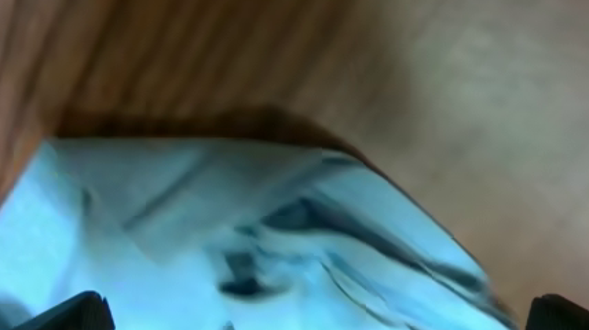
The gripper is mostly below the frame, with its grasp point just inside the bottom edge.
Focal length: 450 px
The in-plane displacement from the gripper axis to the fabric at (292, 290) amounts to 0.3 inches left and 1.0 inches down.
